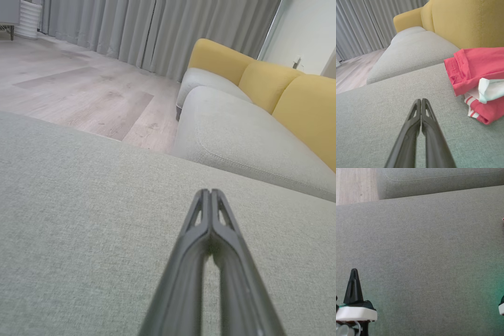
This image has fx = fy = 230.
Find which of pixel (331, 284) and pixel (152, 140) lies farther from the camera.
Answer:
Pixel (152, 140) is further away.
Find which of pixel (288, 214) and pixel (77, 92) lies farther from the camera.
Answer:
Pixel (77, 92) is further away.
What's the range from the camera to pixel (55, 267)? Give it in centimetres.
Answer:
Depth: 17.3 cm.
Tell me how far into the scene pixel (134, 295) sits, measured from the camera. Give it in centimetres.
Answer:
About 16.6 cm.
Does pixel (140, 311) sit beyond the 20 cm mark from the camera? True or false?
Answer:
false
